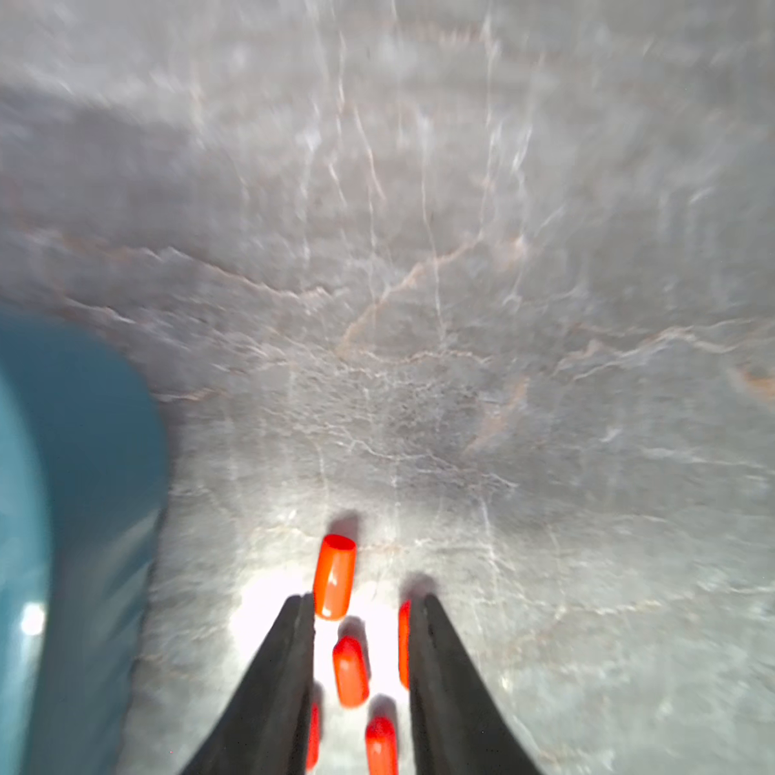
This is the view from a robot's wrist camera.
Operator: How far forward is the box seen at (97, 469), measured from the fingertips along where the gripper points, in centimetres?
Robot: 1.4 cm
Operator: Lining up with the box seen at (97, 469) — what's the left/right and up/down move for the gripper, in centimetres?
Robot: left by 5.7 cm, up by 2.9 cm
